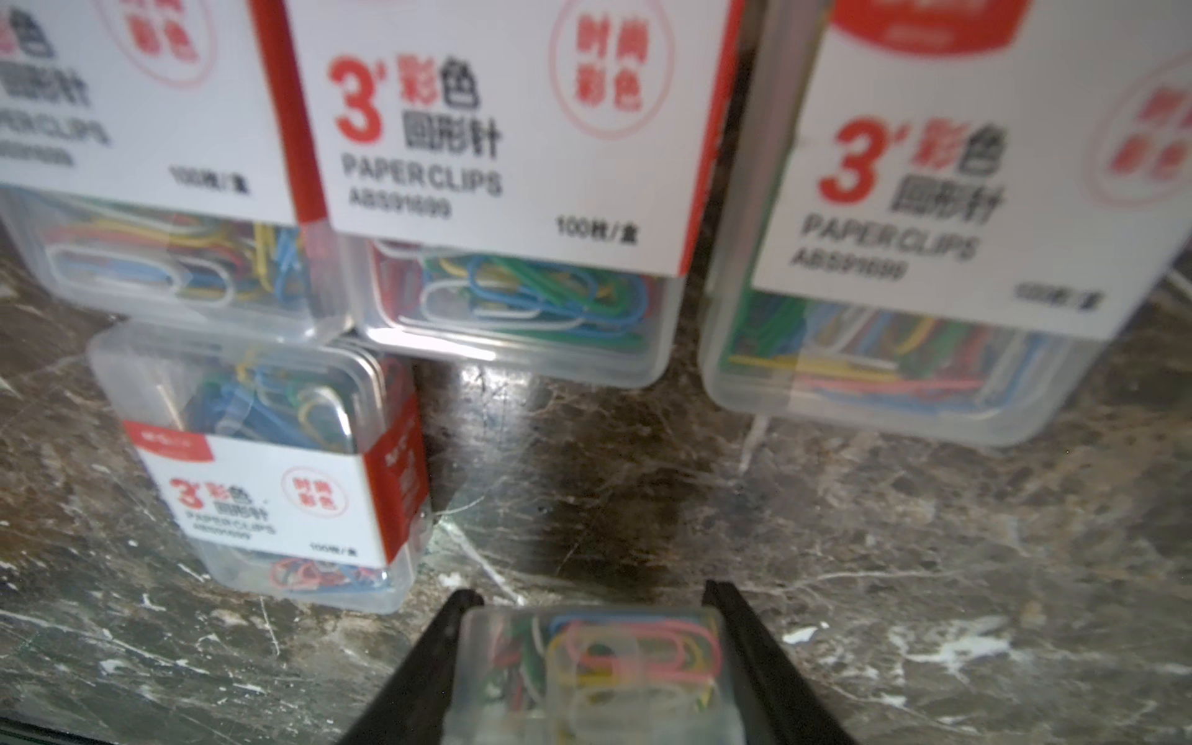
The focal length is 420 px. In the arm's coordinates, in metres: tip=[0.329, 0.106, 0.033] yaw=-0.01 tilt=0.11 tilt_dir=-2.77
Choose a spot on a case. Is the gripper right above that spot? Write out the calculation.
Case: pixel (200, 272)
Going straight down, the gripper lands at: (605, 523)
Error right in the picture ≈ -0.066 m
Error up in the picture ≈ 0.069 m
Picture right, in the arm's axes = (cos(yaw), sin(yaw)) = (cos(-0.01), sin(-0.01)) = (1.000, -0.010)
Picture up, in the arm's axes = (-sin(yaw), cos(yaw)) = (0.010, 1.000)
Move = error right × picture right + error up × picture up = -0.066 × (1.000, -0.010) + 0.069 × (0.010, 1.000) = (-0.065, 0.070) m
Target = tip + move = (0.329, 0.106) + (-0.065, 0.070) = (0.264, 0.176) m
Length of the move = √((-0.065)² + 0.070²) = 0.096 m
Lined up (within 0.02 m)? 0.096 ≥ 0.02, so no
